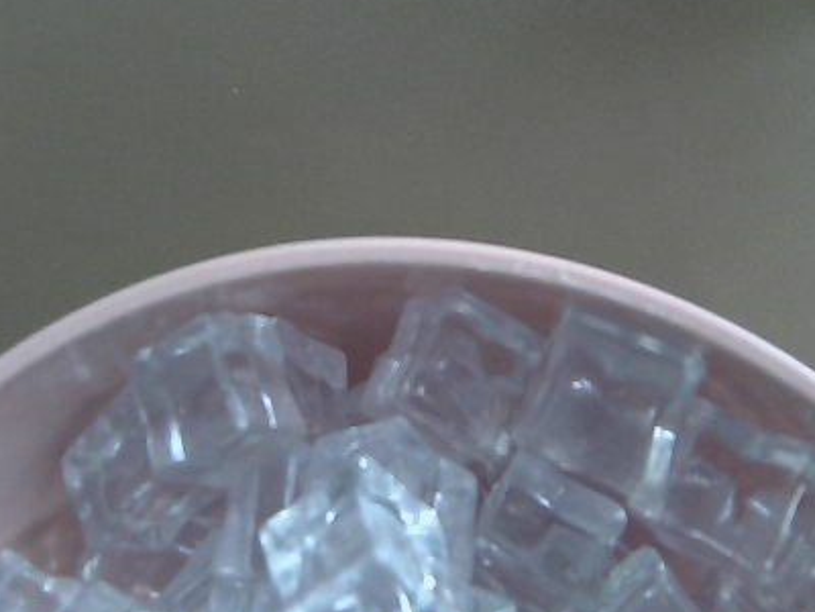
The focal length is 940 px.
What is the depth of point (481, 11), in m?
0.23
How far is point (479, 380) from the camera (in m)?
0.16
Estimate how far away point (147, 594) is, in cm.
17.8
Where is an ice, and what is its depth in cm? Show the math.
Pixel: (457, 370)
Edges: (391, 343), (519, 406)
Size in the image = sqrt((519 - 391)^2 + (406 - 343)^2) = 143 px
True size: about 2.4 cm
Distance = focal length * true size / size in the image = 940 * 2.4 / 143 = 15.8 cm
